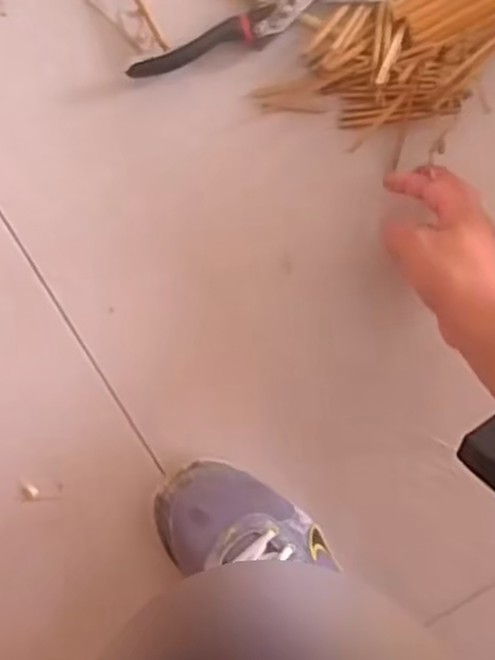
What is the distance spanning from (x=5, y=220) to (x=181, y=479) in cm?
23.9

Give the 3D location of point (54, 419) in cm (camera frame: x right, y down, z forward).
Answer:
(-15.2, 6.9, 57.8)

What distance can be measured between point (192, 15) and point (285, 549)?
398mm

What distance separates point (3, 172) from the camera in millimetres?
561

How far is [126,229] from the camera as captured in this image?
1.880 ft

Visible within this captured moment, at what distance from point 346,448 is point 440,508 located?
0.262 ft

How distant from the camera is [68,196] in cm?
56.7

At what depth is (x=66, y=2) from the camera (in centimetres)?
55.7

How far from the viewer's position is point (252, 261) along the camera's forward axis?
588 millimetres

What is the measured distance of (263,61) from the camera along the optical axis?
56.9 cm

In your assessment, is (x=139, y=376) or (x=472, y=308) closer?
(x=472, y=308)

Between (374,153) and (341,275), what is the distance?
95 millimetres

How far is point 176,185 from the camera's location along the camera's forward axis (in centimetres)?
57.2

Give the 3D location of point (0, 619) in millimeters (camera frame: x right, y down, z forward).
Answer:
(-192, 223, 576)

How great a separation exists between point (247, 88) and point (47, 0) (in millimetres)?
170

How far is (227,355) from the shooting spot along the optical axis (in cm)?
59.4

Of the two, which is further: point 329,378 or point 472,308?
point 329,378

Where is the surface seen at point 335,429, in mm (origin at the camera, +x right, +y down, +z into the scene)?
(67, 77, 594)

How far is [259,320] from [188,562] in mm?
189

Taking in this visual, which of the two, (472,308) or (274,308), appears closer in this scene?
(472,308)

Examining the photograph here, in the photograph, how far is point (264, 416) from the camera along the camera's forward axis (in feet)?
1.954
